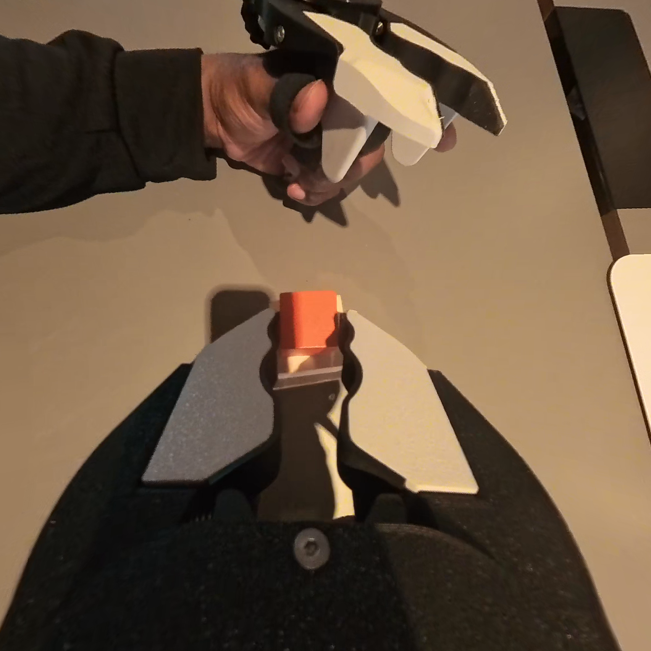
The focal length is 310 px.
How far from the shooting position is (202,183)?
263mm

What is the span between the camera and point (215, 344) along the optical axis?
3.89 inches

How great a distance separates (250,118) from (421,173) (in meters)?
0.171

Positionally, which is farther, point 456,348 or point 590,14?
point 590,14

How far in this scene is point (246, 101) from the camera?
0.632ft

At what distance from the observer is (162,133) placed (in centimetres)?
22.1

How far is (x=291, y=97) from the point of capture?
0.524ft

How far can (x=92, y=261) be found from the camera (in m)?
0.235

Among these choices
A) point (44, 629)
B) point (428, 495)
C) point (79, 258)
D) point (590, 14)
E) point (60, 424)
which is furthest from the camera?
point (590, 14)

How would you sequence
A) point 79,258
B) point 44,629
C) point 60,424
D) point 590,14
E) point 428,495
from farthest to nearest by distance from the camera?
point 590,14
point 79,258
point 60,424
point 428,495
point 44,629

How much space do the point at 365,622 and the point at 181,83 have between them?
0.286 m

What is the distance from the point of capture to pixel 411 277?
0.273 m

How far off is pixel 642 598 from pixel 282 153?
439 millimetres

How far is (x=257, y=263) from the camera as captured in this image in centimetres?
25.5

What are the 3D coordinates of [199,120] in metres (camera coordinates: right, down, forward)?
(-0.092, -0.148, 0.222)

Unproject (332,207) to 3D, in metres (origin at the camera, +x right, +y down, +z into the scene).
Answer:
(0.005, -0.105, 0.277)

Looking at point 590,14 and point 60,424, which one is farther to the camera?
point 590,14

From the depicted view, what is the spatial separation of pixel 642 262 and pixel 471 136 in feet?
0.655

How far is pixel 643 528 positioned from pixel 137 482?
0.372m

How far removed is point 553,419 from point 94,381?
362 millimetres

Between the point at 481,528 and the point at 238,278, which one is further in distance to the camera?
the point at 238,278

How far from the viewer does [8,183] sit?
0.209m

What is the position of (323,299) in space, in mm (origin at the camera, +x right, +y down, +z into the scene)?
(-1, -11, 135)
